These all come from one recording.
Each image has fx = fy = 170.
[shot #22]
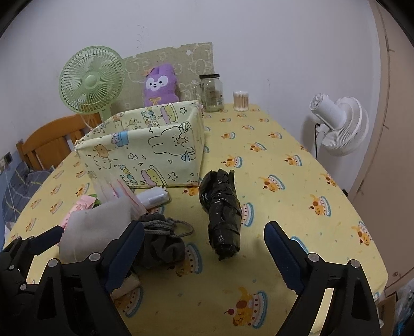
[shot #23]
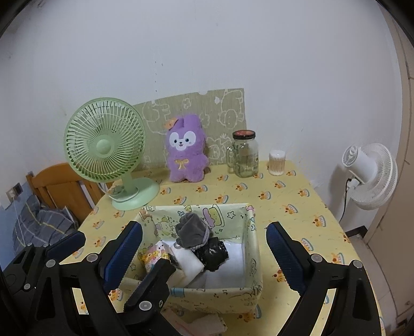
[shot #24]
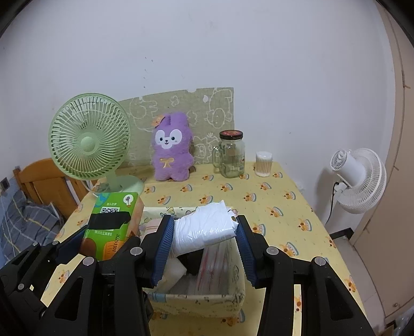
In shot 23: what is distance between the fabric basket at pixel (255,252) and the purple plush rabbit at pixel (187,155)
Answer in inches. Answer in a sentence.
Measured in 3D, the distance from the fabric basket at pixel (255,252) to the purple plush rabbit at pixel (187,155) is 15.2 in.
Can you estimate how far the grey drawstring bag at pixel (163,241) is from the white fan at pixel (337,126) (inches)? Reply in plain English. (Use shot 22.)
Straight-line distance, the white fan at pixel (337,126) to the grey drawstring bag at pixel (163,241): 28.7 in.
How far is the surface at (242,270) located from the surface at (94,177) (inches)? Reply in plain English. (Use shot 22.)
Straight-line distance, the surface at (242,270) to the surface at (94,177): 10.2 in.
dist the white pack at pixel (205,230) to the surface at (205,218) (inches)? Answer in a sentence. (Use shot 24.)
As the crow flies, the white pack at pixel (205,230) to the surface at (205,218) is 0.4 in.
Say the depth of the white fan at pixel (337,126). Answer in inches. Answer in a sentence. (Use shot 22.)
The z-distance from the camera to the white fan at pixel (337,126) is 20.1 in.
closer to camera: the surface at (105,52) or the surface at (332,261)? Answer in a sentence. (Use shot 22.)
The surface at (105,52) and the surface at (332,261) differ in depth, and the closer of them is the surface at (332,261).
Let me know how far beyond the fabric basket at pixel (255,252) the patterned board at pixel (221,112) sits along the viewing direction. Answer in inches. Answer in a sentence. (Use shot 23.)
The front-to-back separation from the fabric basket at pixel (255,252) back to the patterned board at pixel (221,112) is 15.0 in.
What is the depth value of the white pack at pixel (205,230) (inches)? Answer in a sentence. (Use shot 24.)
The camera is separated from the white pack at pixel (205,230) by 4.2 in.
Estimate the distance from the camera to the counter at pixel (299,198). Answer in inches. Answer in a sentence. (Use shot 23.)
The counter at pixel (299,198) has a depth from the camera of 15.3 in.
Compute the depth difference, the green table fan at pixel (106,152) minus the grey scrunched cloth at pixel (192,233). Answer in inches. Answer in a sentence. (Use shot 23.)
The difference in camera distance, the green table fan at pixel (106,152) minus the grey scrunched cloth at pixel (192,233), is 3.6 in.
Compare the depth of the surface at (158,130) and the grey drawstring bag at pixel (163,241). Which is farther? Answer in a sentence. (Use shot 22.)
Comparing the surface at (158,130) with the grey drawstring bag at pixel (163,241), the object at greater depth is the surface at (158,130).
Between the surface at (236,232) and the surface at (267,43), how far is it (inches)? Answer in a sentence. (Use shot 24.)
The direct distance between the surface at (267,43) and the surface at (236,232) works out to 24.3 in.
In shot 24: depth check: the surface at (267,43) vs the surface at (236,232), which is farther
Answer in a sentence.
Between the surface at (267,43) and the surface at (236,232), the object deeper in the scene is the surface at (267,43).
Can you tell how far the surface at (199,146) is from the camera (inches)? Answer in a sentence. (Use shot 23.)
The surface at (199,146) is at a depth of 20.7 in.
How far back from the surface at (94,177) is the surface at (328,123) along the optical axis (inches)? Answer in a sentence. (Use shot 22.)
Along the optical axis, the surface at (328,123) lies beyond the surface at (94,177) by 11.7 in.
